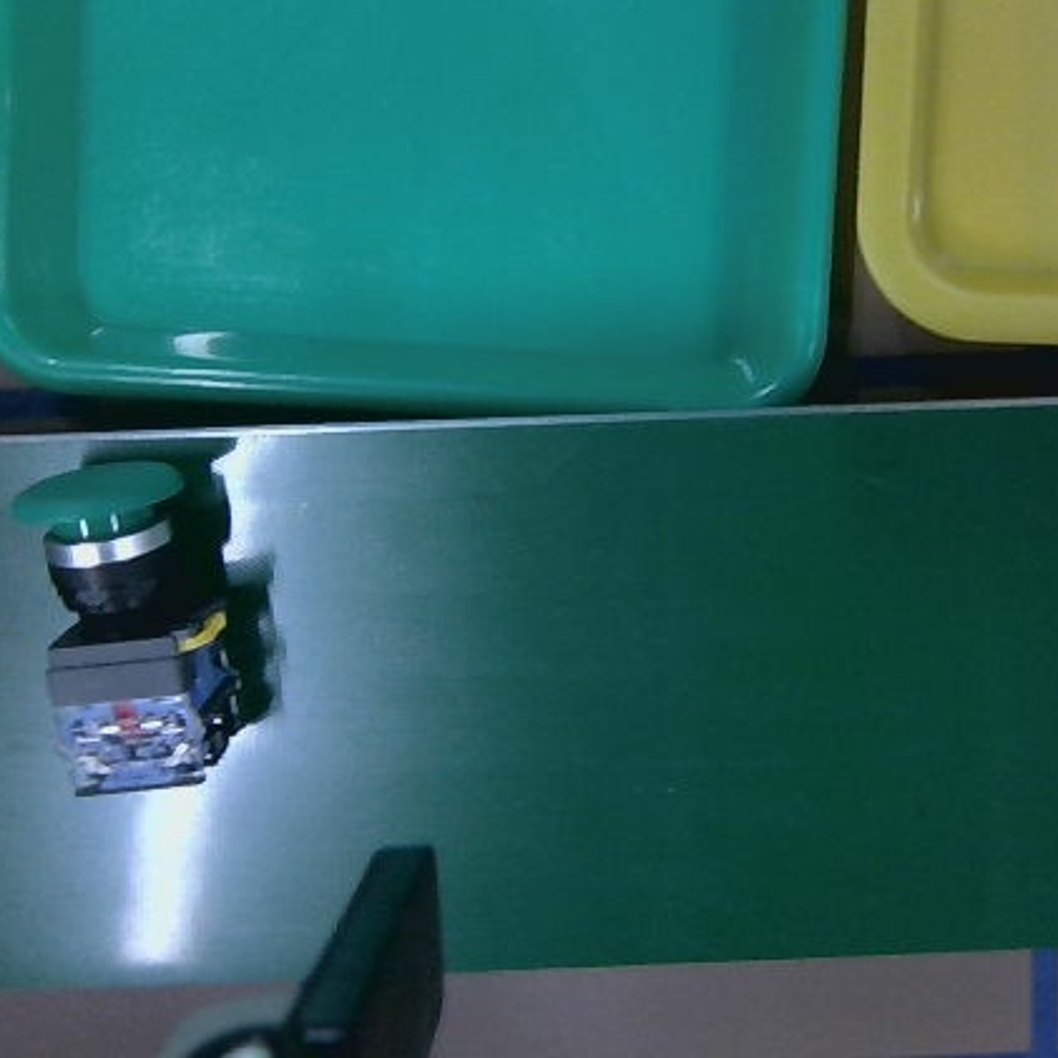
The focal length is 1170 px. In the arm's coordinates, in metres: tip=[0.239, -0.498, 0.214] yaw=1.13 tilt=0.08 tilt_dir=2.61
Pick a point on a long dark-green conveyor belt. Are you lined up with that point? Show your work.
Long dark-green conveyor belt: at (777, 682)
Going straight down, the gripper lands at: (717, 655)
Error right in the picture ~ 0.016 m
Error up in the picture ~ -0.008 m
Picture right, in the arm's axes = (cos(yaw), sin(yaw)) = (cos(1.13), sin(1.13)) = (0.427, 0.904)
Picture up, in the arm's axes = (-sin(yaw), cos(yaw)) = (-0.904, 0.427)
Move = error right * picture right + error up * picture up = 0.016 * (0.427, 0.904) + (-0.008) * (-0.904, 0.427) = (0.014, 0.011) m
Target = tip + move = (0.239, -0.498) + (0.014, 0.011) = (0.253, -0.487) m
Distance to move = sqrt(0.014**2 + 0.011**2) = 0.018 m
Lined up (within 0.02 m)? 0.018 < 0.02, so yes
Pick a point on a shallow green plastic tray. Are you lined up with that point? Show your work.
Shallow green plastic tray: at (458, 129)
Going straight down, the gripper lands at: (717, 655)
Error right in the picture ~ -0.075 m
Error up in the picture ~ 0.152 m
Picture right, in the arm's axes = (cos(yaw), sin(yaw)) = (cos(1.13), sin(1.13)) = (0.427, 0.904)
Picture up, in the arm's axes = (-sin(yaw), cos(yaw)) = (-0.904, 0.427)
Move = error right * picture right + error up * picture up = -0.075 * (0.427, 0.904) + 0.152 * (-0.904, 0.427) = (-0.169, -0.003) m
Target = tip + move = (0.239, -0.498) + (-0.169, -0.003) = (0.070, -0.501) m
Distance to move = sqrt((-0.169)**2 + (-0.003)**2) = 0.169 m
Lined up (within 0.02 m)? 0.169 >= 0.02, so no
